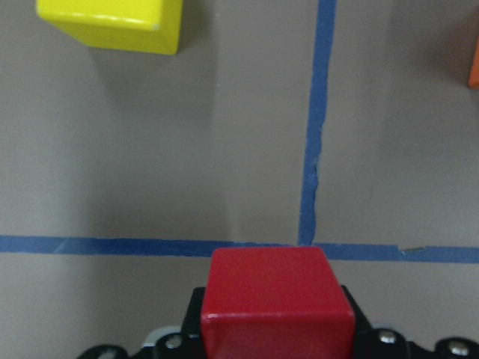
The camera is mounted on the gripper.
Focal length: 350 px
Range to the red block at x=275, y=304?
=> Approx. 11.6 centimeters
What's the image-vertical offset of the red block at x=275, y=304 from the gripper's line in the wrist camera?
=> Up by 2.1 centimeters
